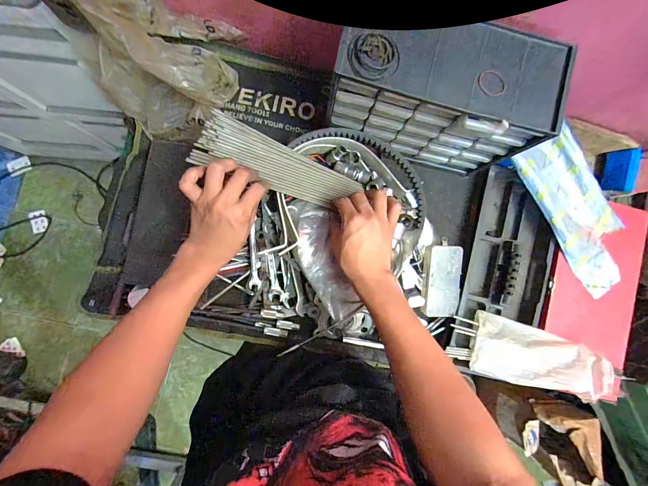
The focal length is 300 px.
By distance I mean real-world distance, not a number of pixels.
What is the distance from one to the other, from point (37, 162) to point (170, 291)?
1272 millimetres

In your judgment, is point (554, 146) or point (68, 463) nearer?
point (68, 463)

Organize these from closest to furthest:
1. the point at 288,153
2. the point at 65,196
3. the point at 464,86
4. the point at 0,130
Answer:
the point at 464,86
the point at 288,153
the point at 0,130
the point at 65,196

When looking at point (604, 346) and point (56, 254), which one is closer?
point (604, 346)

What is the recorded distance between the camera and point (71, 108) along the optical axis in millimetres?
830

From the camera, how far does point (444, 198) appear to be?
57.9cm

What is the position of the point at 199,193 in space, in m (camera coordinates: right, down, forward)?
(-0.153, -0.061, 0.370)

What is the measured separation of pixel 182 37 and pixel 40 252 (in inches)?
47.25

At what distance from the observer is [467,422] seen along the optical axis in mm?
287

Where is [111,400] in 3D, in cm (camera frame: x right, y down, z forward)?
(-20.4, 15.1, 28.8)

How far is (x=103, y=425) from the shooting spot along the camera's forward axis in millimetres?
275

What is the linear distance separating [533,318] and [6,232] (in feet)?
5.764

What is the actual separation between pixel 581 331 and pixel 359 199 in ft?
1.642

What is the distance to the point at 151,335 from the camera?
0.335 m

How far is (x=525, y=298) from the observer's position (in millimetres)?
584

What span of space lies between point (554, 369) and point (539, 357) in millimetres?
30

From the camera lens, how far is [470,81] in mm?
381

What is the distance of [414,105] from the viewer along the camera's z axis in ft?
1.322

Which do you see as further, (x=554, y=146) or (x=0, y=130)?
(x=0, y=130)

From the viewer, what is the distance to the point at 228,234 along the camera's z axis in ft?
1.250

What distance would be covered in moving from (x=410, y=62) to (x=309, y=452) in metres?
0.451

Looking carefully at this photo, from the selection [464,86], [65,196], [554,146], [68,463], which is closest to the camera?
[68,463]

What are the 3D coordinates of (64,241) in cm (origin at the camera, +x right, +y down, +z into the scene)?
(-106.6, -0.7, 123.5)
